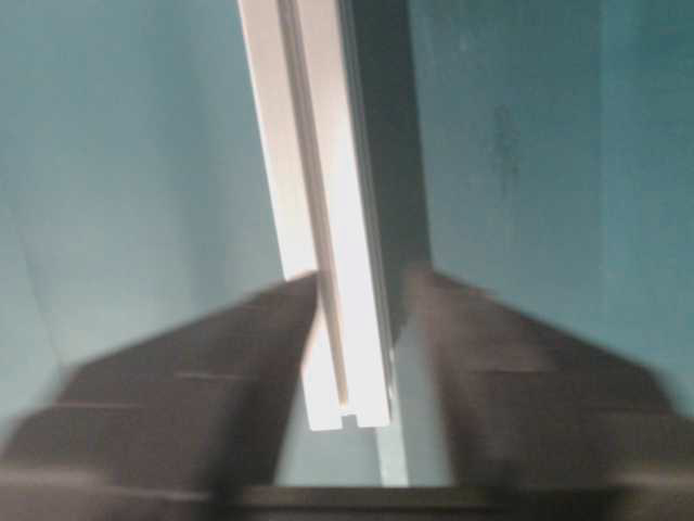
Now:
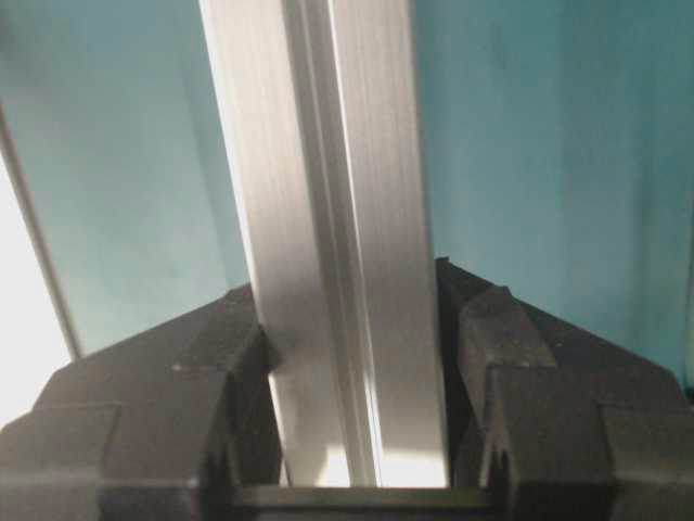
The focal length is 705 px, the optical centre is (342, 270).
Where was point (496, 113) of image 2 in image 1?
[514, 232]
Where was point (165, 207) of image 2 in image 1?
out of view
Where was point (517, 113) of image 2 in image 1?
[550, 232]
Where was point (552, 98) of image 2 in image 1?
[608, 210]
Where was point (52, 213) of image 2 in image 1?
out of view
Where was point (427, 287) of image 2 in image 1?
moved
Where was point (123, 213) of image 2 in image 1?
out of view
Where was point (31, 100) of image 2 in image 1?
out of view
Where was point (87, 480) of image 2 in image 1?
on the gripper
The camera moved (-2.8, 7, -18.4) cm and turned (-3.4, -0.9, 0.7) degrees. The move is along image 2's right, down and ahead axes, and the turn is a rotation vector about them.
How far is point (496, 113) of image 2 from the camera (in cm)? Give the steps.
Same point in image 1: (514, 232)
Lens distortion: small
With the camera's turn undone = (514, 232) rotated by (3.4, 0.9, -0.7) degrees = (526, 187)
Parallax in y = 187 - 113 = 74 px
Pixels from centre = 187 - 270 = -83 px
Depth = (focal length * move down - pixels from centre * move ahead) / parallax = (705 * 7 - (-83) * (-18.4)) / 74 = (4935 - 1527.2) / 74 = 3407.8 / 74 = 46.1 cm
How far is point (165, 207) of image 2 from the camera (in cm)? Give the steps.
Same point in image 1: out of view, so can't triangulate
Depth by eye: about 50.5 cm
